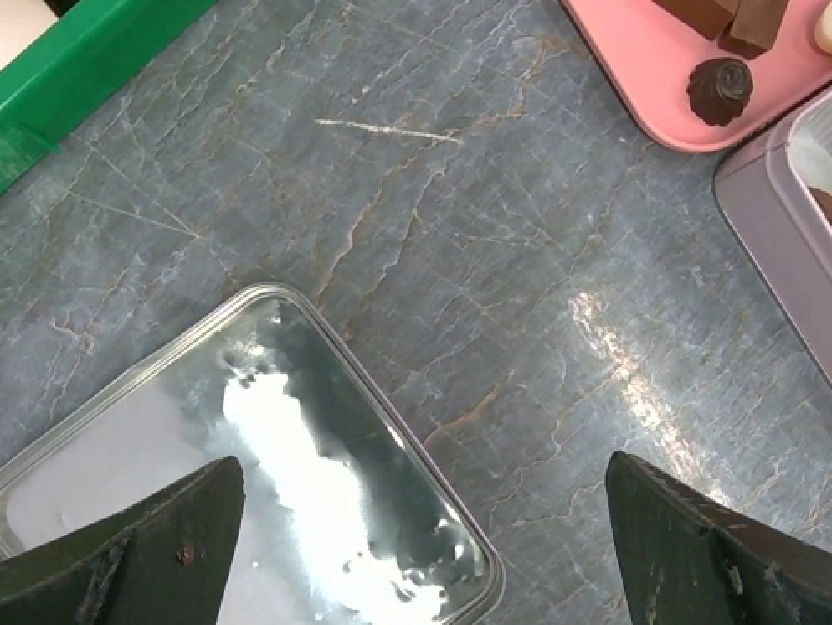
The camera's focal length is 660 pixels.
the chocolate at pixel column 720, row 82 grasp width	0.03 m
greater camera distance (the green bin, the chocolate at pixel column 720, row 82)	the chocolate
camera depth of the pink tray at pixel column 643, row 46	0.30 m
